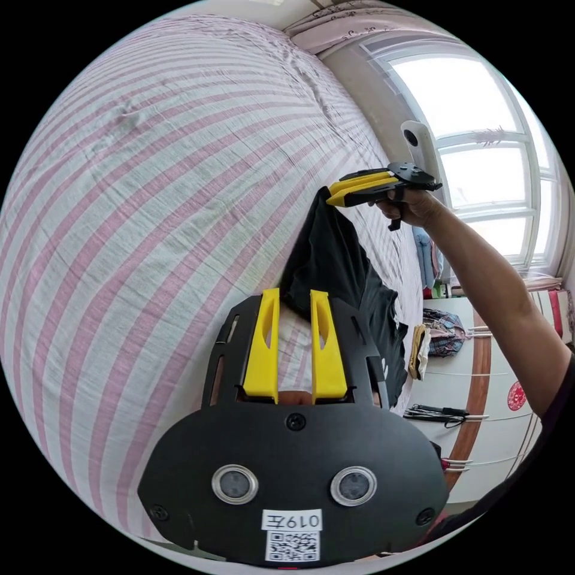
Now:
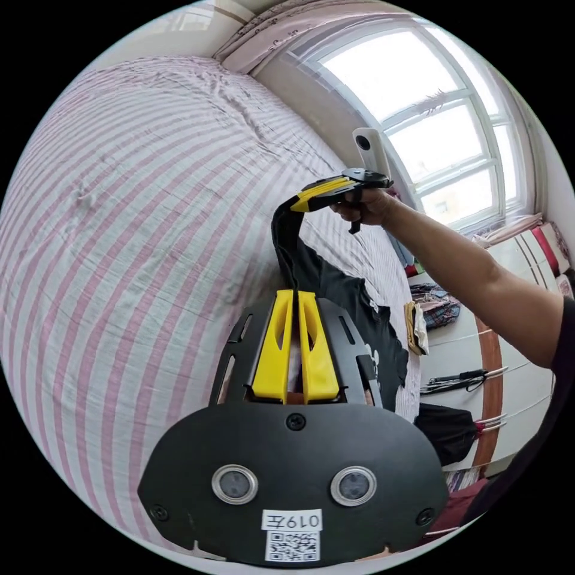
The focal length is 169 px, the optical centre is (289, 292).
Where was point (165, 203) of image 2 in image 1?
[233, 148]
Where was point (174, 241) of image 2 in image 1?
[239, 197]
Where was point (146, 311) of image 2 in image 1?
[185, 280]
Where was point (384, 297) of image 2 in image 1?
[404, 314]
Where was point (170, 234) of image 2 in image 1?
[234, 186]
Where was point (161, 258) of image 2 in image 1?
[219, 213]
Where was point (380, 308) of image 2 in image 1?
[400, 325]
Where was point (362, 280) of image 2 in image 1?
[395, 294]
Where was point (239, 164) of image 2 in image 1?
[312, 136]
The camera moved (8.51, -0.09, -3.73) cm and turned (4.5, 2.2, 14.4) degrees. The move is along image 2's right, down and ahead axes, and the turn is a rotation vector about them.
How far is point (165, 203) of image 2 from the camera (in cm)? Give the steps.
Same point in image 1: (233, 148)
Lens distortion: too large to triangulate
Depth ≈ 21.2 cm
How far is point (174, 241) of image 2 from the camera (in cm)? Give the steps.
Same point in image 1: (239, 197)
Lens distortion: too large to triangulate
Depth ≈ 21.7 cm
